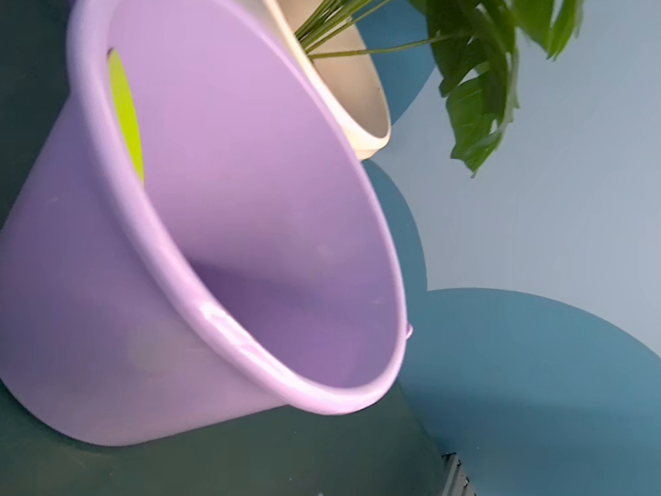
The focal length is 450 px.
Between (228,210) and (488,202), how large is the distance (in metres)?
0.415

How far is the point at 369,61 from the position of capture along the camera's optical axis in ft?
1.590

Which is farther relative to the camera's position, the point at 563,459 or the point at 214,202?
the point at 563,459

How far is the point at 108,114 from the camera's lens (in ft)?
0.457

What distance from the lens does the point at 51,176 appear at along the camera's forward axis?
0.165 metres

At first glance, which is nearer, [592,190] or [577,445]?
[592,190]

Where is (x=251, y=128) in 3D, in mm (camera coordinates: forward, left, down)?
(304, 52, -69)

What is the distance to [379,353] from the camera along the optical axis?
0.244 meters

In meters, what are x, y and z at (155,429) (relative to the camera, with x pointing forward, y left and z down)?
(0.225, 0.095, 0.092)

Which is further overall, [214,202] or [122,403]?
[214,202]

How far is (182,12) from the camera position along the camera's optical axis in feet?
0.751

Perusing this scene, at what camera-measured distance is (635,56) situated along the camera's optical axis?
0.555 metres

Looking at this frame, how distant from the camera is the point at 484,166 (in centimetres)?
62.9

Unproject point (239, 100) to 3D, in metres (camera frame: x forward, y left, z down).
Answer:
(0.290, 0.057, -0.081)

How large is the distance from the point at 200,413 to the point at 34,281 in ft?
0.294

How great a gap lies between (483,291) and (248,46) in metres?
0.493

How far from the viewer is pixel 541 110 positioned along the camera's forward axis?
1.953 ft

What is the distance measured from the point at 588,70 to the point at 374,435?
0.468 metres

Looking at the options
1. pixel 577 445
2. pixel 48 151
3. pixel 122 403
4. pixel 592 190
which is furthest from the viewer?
pixel 577 445

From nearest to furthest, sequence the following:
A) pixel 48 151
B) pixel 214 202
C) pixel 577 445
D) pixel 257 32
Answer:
pixel 48 151, pixel 257 32, pixel 214 202, pixel 577 445

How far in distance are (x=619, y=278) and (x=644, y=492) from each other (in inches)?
11.47

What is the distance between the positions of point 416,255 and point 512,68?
318 mm

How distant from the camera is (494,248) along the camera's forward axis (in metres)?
0.638
